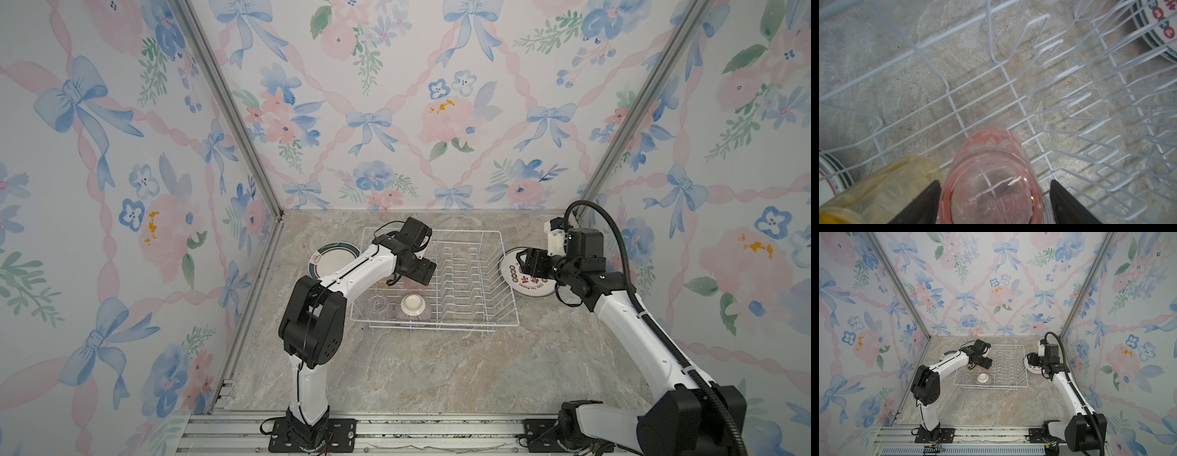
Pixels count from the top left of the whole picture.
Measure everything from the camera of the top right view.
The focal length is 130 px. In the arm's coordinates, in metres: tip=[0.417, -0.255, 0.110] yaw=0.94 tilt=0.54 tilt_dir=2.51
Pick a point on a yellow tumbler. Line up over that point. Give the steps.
Yellow tumbler: pixel (886, 184)
Going straight down, the gripper lands at: (993, 187)
Error right in the picture ≈ -0.090 m
Error up in the picture ≈ -0.002 m
Picture right, in the arm's axes = (cos(yaw), sin(yaw)) = (cos(0.94), sin(0.94)) = (0.590, 0.808)
Picture up, in the arm's axes = (-sin(yaw), cos(yaw)) = (-0.808, 0.590)
Move = error right × picture right + error up × picture up = -0.090 × (0.590, 0.808) + (-0.002) × (-0.808, 0.590) = (-0.051, -0.074) m
Goal = tip + move = (0.417, -0.255) + (-0.051, -0.074) = (0.366, -0.329) m
Distance to move = √((-0.051)² + (-0.074)²) = 0.090 m
Lined up to begin with (within 0.02 m)? 0.090 ≥ 0.02, so no
